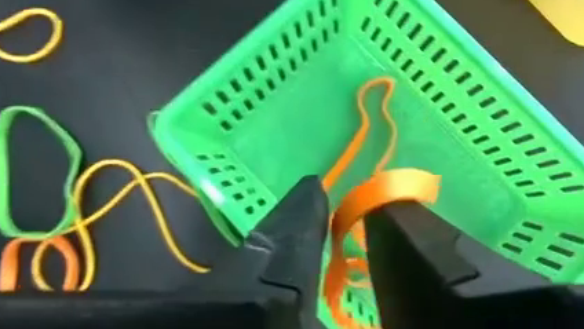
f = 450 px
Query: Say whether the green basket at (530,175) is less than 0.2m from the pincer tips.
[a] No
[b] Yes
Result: b
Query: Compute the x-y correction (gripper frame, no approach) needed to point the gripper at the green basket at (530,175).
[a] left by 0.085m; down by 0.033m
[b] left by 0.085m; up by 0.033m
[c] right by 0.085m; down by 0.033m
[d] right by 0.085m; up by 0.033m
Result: c
